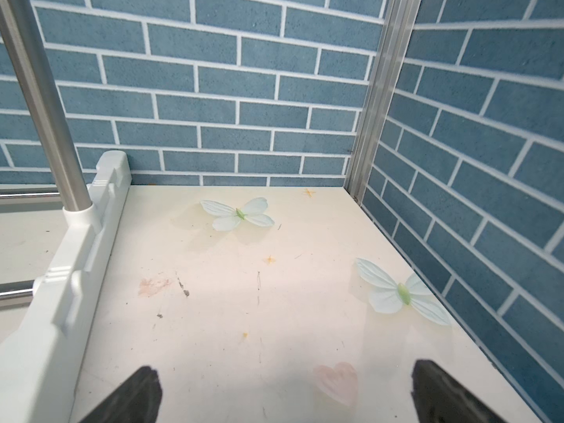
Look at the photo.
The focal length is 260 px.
How far does the point at (536, 240) lie from the point of view of this shot (m)? Reply in plain English.
The camera depth at the point at (536, 240) is 0.278 m.

Estimate how far from the lens the point at (350, 309) is. (Unit: m) Reply in plain English.
The point at (350, 309) has a depth from the camera of 0.285 m.

From where this photo was taken, how far away is the point at (303, 318) (m)? Reply in plain English.
Relative to the camera, the point at (303, 318) sits at a depth of 0.268 m.

How far does the point at (356, 13) lie from the point of view of this shot (m)? Reply in plain English.
The point at (356, 13) appears at a camera distance of 0.420 m.

What depth would a depth sensor at the camera report for the point at (73, 210) (m)? Reply in plain English.
In camera coordinates, the point at (73, 210) has a depth of 0.258 m.

What's the depth to the point at (84, 323) (m)? Reply in plain English.
Measured from the camera, the point at (84, 323) is 0.210 m away.

Say how far the point at (421, 286) is from the point at (350, 309). (Unit: m) Reply in plain English.
The segment joining the point at (421, 286) and the point at (350, 309) has a length of 0.108 m.

